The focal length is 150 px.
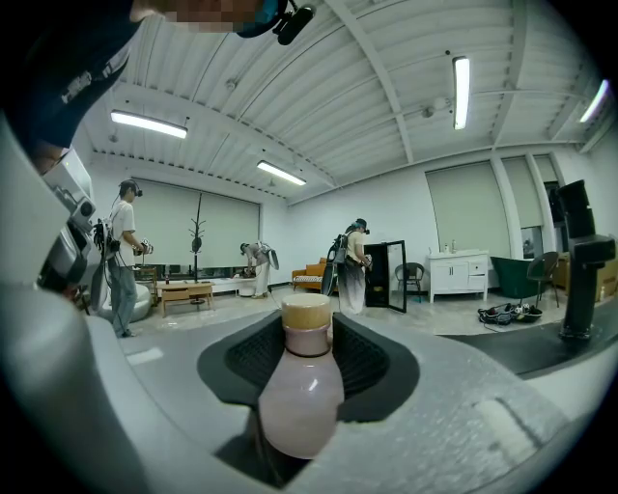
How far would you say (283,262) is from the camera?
15.005ft

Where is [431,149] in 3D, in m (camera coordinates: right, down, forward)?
(2.398, -1.860, 2.086)

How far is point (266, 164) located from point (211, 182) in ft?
5.914

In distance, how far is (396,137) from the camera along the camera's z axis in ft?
6.572

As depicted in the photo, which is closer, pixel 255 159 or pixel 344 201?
pixel 255 159

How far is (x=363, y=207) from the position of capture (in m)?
3.241

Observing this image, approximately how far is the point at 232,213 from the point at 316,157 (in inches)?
101.20

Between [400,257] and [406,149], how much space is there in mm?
1941

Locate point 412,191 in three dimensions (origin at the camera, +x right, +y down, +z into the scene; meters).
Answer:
(2.115, -1.057, 2.551)

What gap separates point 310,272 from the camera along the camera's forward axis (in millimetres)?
3884

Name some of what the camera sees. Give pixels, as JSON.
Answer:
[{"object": "small pale pink bottle", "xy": [301, 391]}]

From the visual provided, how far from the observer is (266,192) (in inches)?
166.83

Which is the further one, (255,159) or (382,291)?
(255,159)

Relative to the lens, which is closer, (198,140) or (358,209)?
(198,140)

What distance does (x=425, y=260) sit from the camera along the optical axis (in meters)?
2.338

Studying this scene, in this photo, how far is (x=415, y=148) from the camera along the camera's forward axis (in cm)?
217.8

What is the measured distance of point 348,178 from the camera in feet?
10.964

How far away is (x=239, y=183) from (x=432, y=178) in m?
4.553
